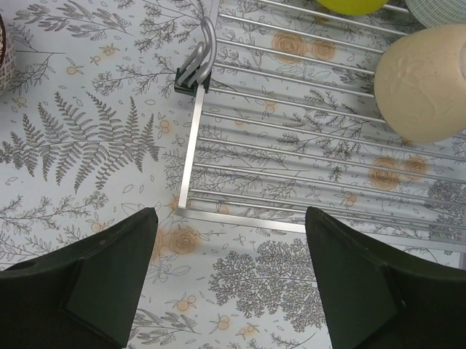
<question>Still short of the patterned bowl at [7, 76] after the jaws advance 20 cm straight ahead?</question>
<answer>No.</answer>
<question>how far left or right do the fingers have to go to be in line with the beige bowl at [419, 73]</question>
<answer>Roughly 15.8 cm right.</answer>
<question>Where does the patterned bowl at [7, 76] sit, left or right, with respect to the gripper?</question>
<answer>It's left for the patterned bowl at [7, 76].</answer>
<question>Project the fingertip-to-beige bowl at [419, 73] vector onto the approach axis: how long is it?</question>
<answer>About 14.1 cm, forward only.</answer>
